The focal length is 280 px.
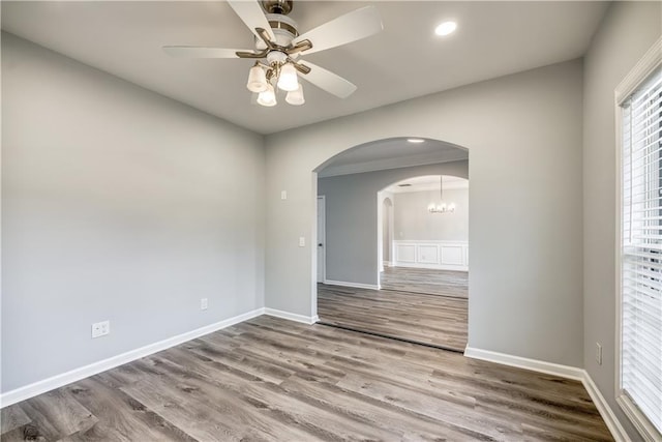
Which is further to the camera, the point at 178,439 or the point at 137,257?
the point at 137,257

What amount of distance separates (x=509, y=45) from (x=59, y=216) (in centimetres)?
372

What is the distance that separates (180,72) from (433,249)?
8.38 meters

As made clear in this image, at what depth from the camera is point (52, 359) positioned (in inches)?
86.1

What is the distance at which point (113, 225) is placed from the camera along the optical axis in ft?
8.34

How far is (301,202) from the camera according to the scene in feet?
12.5

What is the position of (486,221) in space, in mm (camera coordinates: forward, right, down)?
(2660, 1463, 0)

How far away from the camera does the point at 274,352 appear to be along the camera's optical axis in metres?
2.83

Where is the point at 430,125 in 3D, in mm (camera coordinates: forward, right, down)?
(2934, 1035, -986)

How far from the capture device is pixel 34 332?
2.10 meters

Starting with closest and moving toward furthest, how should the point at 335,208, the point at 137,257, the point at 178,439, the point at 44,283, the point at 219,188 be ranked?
the point at 178,439
the point at 44,283
the point at 137,257
the point at 219,188
the point at 335,208

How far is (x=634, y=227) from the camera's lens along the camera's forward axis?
1.54 meters

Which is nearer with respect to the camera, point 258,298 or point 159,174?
point 159,174

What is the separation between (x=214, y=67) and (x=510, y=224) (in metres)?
2.94

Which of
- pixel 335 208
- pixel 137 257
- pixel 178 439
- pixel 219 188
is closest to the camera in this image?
pixel 178 439

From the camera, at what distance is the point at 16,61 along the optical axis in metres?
2.04

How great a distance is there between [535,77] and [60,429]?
14.3ft

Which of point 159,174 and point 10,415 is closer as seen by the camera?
point 10,415

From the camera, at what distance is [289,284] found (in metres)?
3.91

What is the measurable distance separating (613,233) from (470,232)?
1084mm

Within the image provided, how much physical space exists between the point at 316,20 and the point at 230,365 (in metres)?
2.84

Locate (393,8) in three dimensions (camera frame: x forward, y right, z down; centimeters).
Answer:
(178, 39, -133)

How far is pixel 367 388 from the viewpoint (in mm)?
2184
